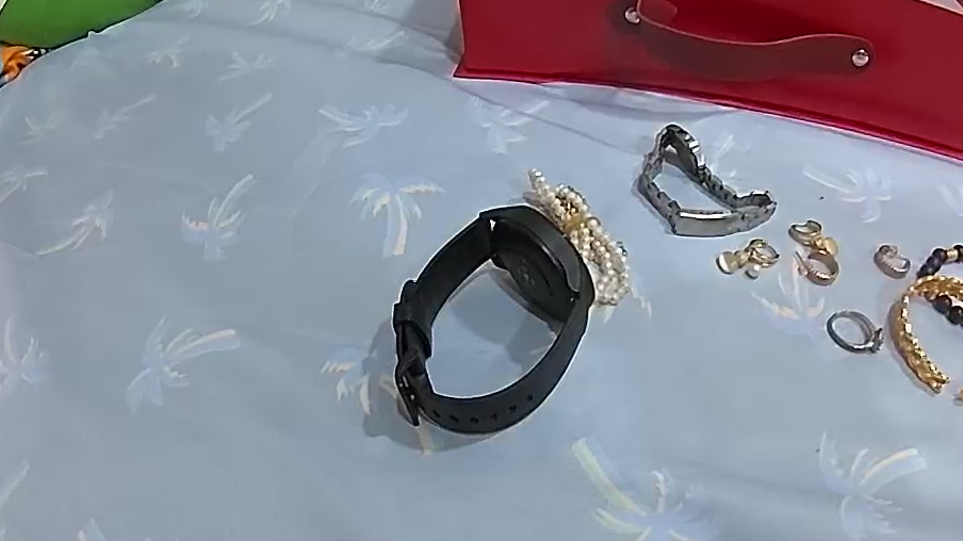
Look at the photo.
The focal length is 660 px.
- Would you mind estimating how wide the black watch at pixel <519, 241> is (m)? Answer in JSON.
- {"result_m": 0.08}
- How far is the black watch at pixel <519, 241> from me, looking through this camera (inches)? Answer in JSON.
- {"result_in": 9}
